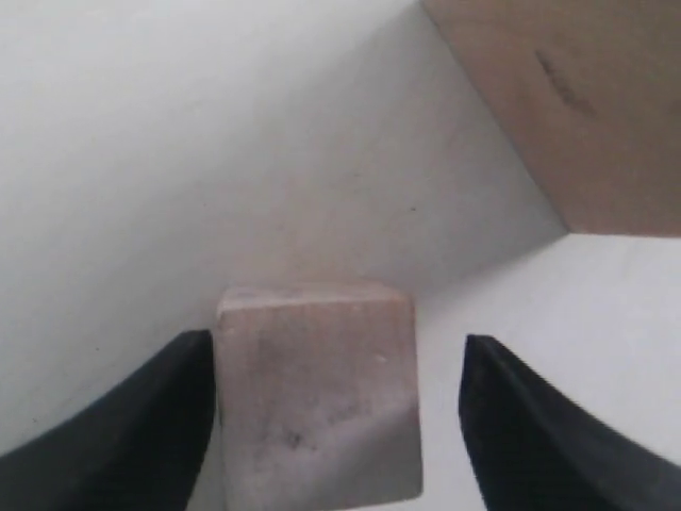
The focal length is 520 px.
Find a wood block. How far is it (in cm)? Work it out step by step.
Location: (315, 359)
Endpoints: (220, 402), (417, 392)
Size in the image = sqrt((417 - 220)^2 + (402 - 392)^2) = 197 px
Actual size: about 3.6 cm
Distance from the camera = focal length * actual size / size in the image = 520 * 3.6 / 197 = 9.5 cm
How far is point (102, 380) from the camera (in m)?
0.13
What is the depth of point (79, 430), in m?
0.07
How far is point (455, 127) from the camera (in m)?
0.14
